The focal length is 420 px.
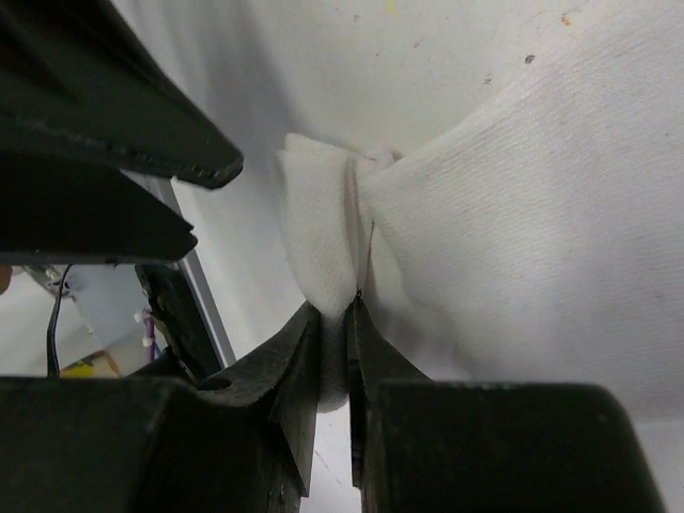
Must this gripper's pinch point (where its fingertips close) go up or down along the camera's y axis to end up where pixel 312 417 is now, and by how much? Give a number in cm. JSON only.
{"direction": "down", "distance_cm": 2.7}

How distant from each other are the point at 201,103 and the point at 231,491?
0.170m

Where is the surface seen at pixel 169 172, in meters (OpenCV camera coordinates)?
(-0.043, -0.019, 0.098)

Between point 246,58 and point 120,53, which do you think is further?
point 246,58

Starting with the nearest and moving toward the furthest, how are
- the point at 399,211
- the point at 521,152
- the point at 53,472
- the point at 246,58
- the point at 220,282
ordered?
the point at 53,472 < the point at 521,152 < the point at 399,211 < the point at 246,58 < the point at 220,282

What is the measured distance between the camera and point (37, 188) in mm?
115

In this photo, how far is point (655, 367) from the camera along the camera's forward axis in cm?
9.9

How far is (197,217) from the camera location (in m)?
0.237

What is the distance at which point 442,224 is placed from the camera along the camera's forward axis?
116mm

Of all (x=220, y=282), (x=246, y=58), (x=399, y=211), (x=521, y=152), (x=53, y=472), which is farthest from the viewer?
(x=220, y=282)

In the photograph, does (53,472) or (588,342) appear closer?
(53,472)

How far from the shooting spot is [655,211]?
8.5 centimetres

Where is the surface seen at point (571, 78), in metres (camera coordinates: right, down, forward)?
(0.045, -0.036, 0.084)

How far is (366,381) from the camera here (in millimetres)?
76

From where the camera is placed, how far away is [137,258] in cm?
12.2

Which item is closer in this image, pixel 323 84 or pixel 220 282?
pixel 323 84

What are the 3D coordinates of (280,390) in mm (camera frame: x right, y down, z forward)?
(-12, 24, 72)

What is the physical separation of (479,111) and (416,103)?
0.065 ft

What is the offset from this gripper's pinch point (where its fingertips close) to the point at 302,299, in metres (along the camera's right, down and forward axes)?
(-0.017, 0.003, 0.046)

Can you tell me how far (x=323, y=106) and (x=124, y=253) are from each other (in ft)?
0.247

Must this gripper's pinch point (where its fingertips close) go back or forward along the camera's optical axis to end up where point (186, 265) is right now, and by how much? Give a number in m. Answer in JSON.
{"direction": "forward", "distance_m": 0.125}

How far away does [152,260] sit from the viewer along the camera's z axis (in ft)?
0.410

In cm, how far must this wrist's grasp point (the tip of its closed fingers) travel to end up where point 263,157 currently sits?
6.8

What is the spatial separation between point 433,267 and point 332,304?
0.114ft

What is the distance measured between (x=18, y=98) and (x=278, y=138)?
9.0 centimetres

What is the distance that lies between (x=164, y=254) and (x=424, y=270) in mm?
79

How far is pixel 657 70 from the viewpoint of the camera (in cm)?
7.5
